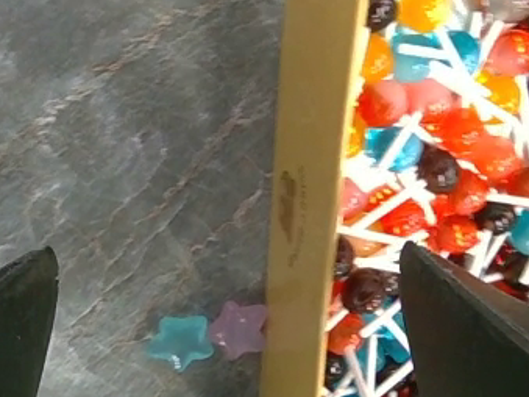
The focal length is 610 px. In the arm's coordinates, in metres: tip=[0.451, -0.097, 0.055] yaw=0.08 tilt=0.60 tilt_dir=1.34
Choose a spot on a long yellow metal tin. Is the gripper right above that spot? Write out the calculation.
Long yellow metal tin: pixel (291, 200)
Spot straight below the gripper: (199, 204)
Offset right in the picture ≈ 0.022 m
Offset up in the picture ≈ 0.005 m
Picture right, in the arm's axes = (cos(yaw), sin(yaw)) = (cos(0.08), sin(0.08)) = (0.997, 0.080)
Picture up, in the arm's axes = (-sin(yaw), cos(yaw)) = (-0.080, 0.997)
Move = offset right × picture right + offset up × picture up = 0.022 × (0.997, 0.080) + 0.005 × (-0.080, 0.997) = (0.022, 0.007) m
New position = tip + move = (0.451, -0.097) + (0.022, 0.007) = (0.473, -0.090) m
Length of the move = √(0.022² + 0.007²) = 0.023 m
Lined up (within 0.02 m)? 0.023 ≥ 0.02, so no
